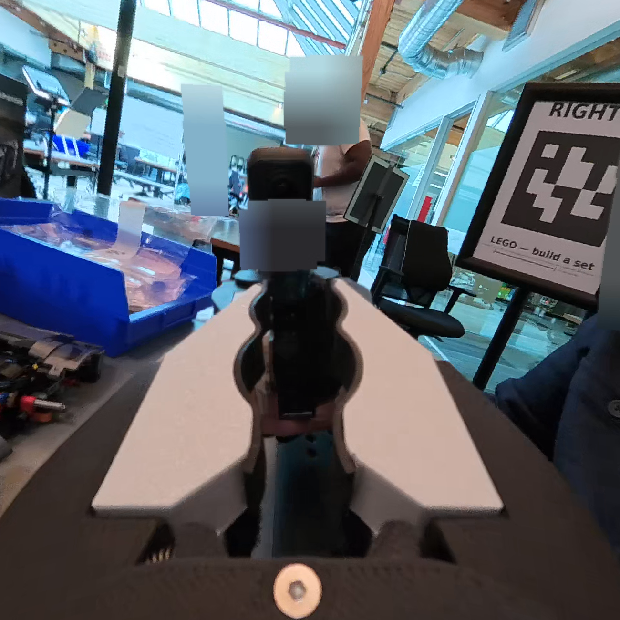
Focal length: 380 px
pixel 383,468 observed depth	6.8 centimeters
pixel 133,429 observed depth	7.4 centimeters
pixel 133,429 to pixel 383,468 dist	4.9 centimeters
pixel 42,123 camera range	289.1 centimeters
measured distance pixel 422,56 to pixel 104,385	483.6 centimeters
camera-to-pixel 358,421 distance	7.7 centimeters
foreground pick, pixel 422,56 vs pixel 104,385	pixel 104,385
